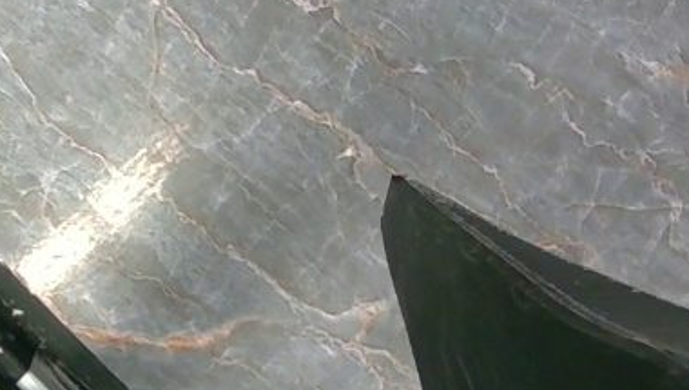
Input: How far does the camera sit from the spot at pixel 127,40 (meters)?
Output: around 0.316 m
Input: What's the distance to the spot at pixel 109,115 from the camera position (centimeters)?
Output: around 32.5 cm
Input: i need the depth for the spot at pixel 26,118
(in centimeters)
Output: around 32.1 cm
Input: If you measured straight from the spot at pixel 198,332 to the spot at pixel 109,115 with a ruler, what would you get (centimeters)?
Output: around 10.9 cm
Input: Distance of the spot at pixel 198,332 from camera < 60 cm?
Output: yes
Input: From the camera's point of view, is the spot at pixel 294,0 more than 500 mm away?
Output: no
